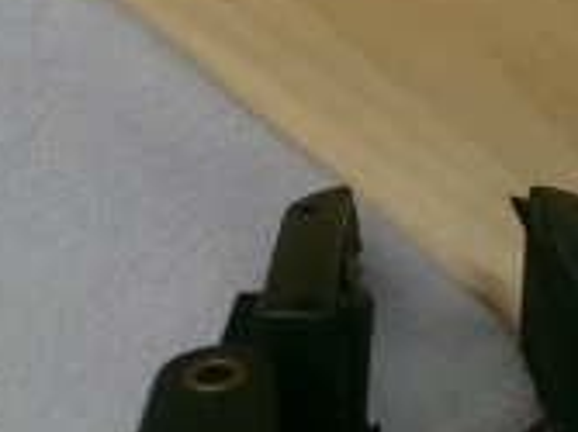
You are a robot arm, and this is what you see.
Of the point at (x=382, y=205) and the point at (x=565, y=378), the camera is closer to the point at (x=565, y=378).
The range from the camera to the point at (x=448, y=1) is 0.137m.
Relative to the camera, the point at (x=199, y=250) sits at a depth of 0.096m.
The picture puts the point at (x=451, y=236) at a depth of 0.120m.
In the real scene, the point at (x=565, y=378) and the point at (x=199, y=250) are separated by 0.046m, point to point.
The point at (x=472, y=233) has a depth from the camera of 0.120m.
